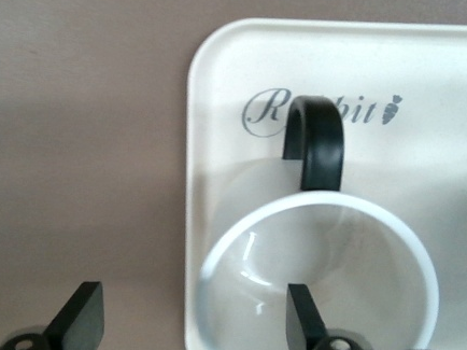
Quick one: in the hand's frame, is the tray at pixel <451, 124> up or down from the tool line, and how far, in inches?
up by 2.9 in

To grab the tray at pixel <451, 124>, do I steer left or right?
right

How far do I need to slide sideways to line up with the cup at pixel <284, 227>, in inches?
right by 1.9 in

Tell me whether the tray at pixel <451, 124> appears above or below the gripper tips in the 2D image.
above

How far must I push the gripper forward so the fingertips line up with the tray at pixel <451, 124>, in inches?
2.8 in

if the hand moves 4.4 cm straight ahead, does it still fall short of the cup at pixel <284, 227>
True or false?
true

